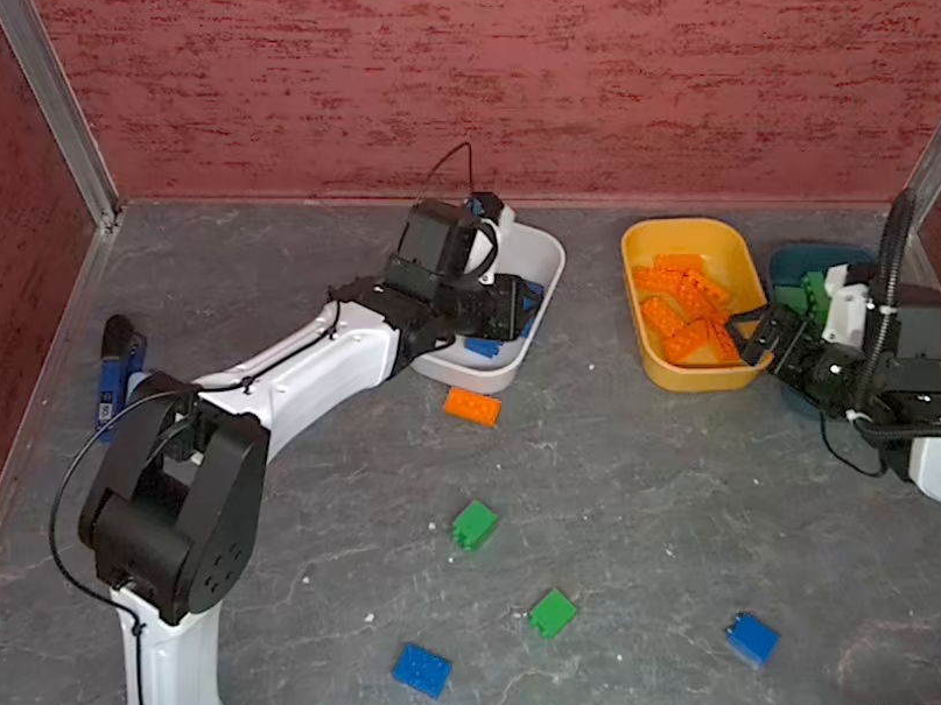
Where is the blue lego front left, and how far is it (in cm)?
(423, 669), 81.3 cm
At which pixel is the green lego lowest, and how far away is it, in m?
(555, 612), 0.859 m
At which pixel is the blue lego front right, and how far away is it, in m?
(752, 636), 0.856 m
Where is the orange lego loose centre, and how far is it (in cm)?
(689, 287), 112.0 cm
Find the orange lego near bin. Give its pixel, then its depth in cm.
(692, 266), 115.2 cm
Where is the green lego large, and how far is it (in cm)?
(473, 522), 90.4 cm
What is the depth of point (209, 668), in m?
0.62
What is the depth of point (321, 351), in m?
0.61
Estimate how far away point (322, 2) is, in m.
1.01
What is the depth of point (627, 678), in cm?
82.9
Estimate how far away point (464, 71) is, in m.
1.09
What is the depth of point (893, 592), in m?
0.88
